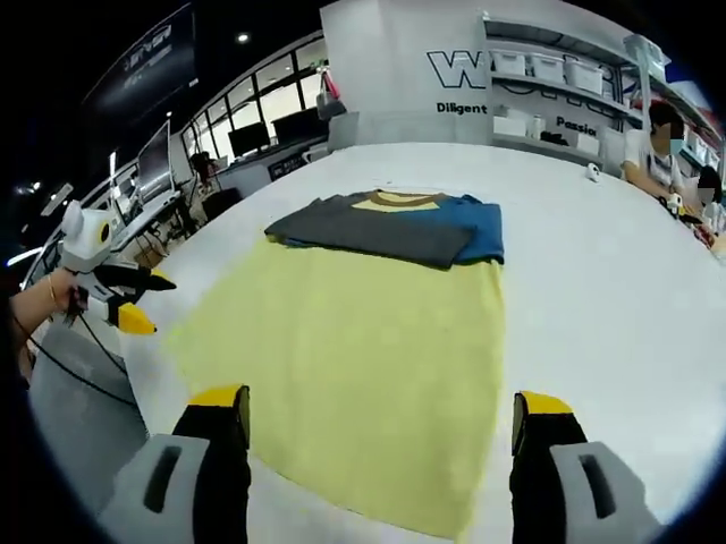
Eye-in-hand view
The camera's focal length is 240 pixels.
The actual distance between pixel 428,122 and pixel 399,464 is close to 121.1 cm.
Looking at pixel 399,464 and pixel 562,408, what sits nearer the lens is pixel 562,408.
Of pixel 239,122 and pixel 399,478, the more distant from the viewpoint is pixel 239,122.
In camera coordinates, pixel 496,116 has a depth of 139.1 cm.
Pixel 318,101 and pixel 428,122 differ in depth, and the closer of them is pixel 428,122.
